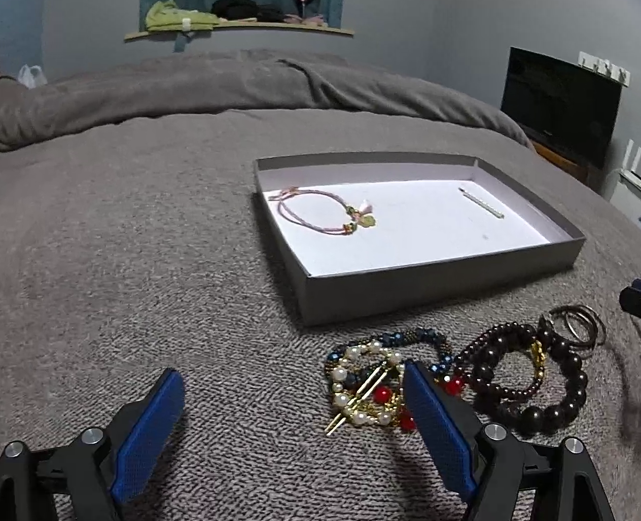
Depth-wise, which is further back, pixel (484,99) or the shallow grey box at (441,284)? pixel (484,99)
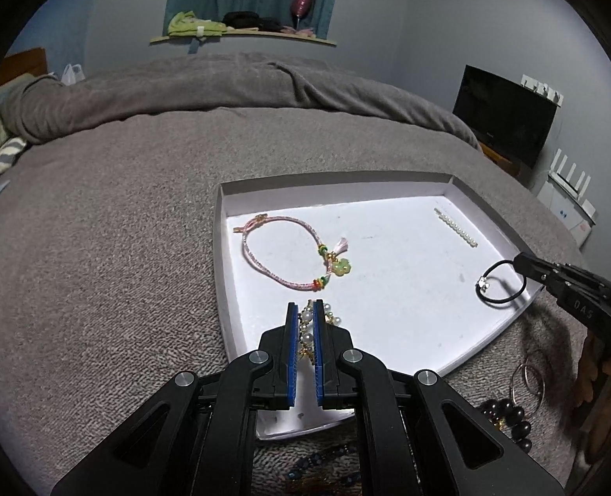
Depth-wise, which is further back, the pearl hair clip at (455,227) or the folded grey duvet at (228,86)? the folded grey duvet
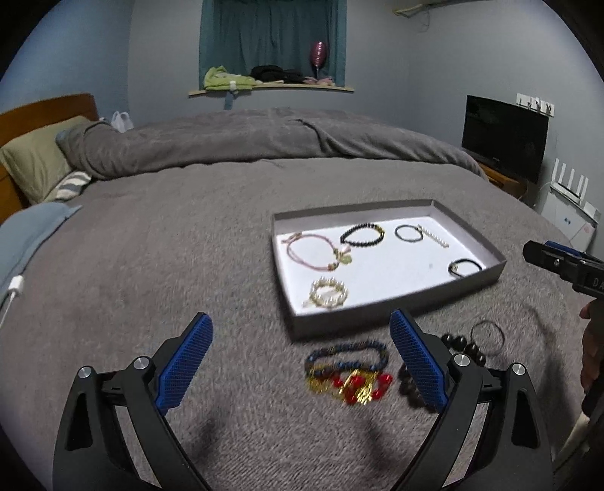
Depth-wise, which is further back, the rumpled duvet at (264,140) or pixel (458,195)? the rumpled duvet at (264,140)
